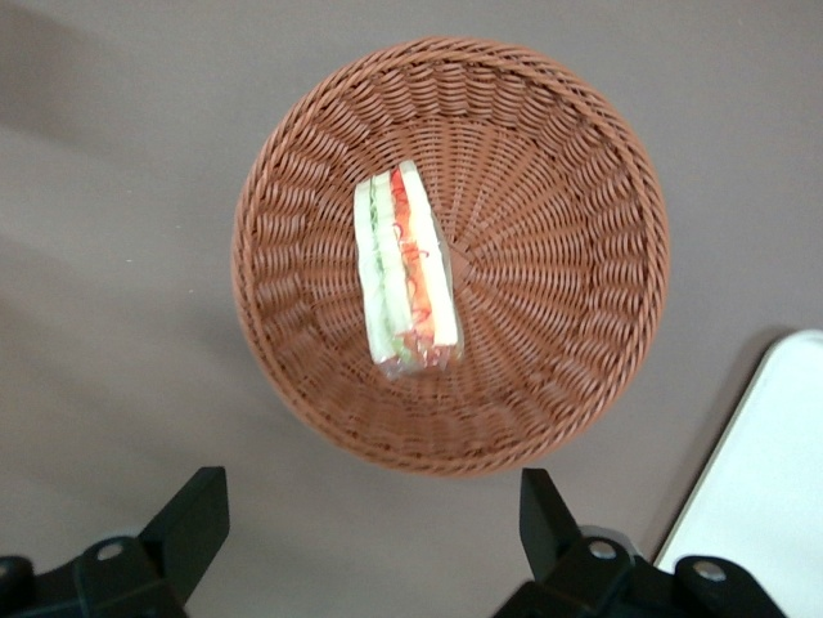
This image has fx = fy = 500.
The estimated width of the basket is 11.5 inches.
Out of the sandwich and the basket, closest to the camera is the sandwich.
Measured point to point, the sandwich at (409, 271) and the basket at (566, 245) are 5.7 inches apart.
